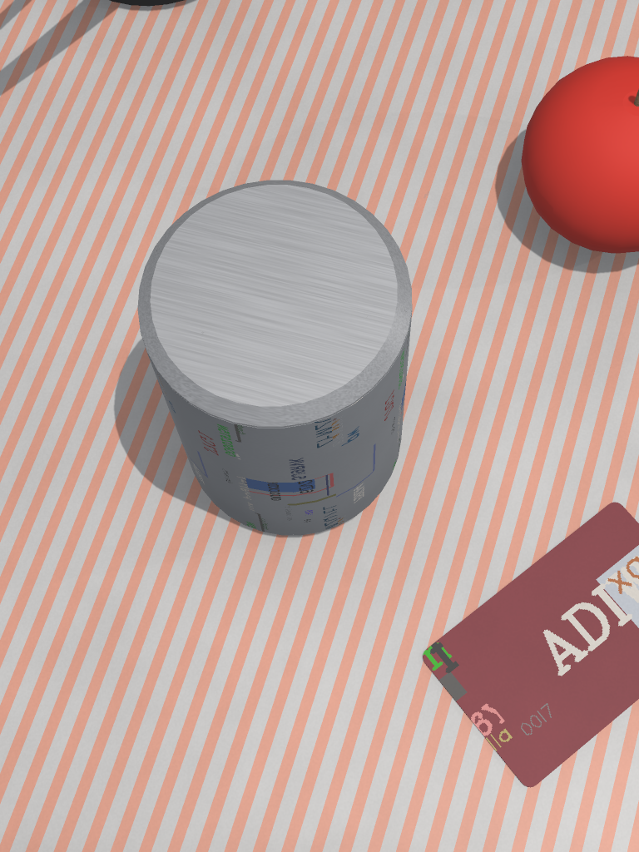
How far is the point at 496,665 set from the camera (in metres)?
0.406

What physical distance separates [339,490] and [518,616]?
0.253 ft

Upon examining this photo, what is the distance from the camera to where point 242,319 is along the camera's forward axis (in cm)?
33.2

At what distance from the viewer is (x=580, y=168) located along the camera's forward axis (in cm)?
41.2

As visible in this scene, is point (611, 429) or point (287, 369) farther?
point (611, 429)

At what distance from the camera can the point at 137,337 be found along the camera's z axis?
453 mm

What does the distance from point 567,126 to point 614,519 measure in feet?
0.431

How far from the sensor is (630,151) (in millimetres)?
406

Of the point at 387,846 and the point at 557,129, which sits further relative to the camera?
the point at 557,129

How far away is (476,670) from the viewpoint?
0.406m

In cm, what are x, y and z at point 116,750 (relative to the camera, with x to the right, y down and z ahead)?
(-6.5, 10.3, 40.1)

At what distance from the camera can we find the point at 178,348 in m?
0.330

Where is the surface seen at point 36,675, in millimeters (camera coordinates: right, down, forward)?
(-92, 81, 411)

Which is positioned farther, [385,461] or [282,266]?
[385,461]

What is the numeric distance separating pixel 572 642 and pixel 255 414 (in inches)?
5.85

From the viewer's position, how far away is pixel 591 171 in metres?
0.411

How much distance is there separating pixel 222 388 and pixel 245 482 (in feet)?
0.180
